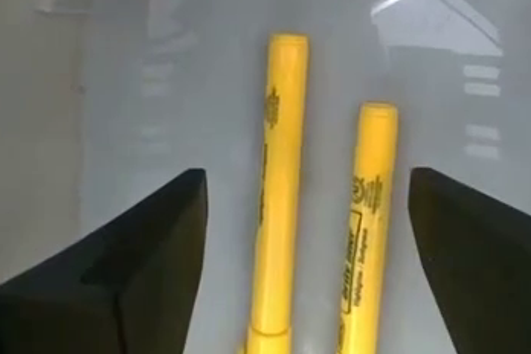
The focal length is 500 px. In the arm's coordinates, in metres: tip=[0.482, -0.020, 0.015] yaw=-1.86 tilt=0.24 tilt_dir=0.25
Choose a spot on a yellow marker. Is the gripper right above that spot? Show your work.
Yellow marker: at (377, 113)
Going straight down, the gripper lands at: (316, 175)
Gap right in the image ≈ 0.014 m
Gap up in the image ≈ 0.017 m
Image right, in the arm's axes = (cos(yaw), sin(yaw)) = (cos(-1.86), sin(-1.86)) = (-0.285, -0.958)
Image up, in the arm's axes = (-sin(yaw), cos(yaw)) = (0.958, -0.285)
Move = gap right × image right + gap up × image up = 0.014 × (-0.285, -0.958) + 0.017 × (0.958, -0.285) = (0.012, -0.018) m
Goal = tip + move = (0.482, -0.020) + (0.012, -0.018) = (0.494, -0.038) m
Length of the move = √(0.012² + (-0.018)²) = 0.022 m
Lined up (within 0.02 m)? 0.022 ≥ 0.02, so no
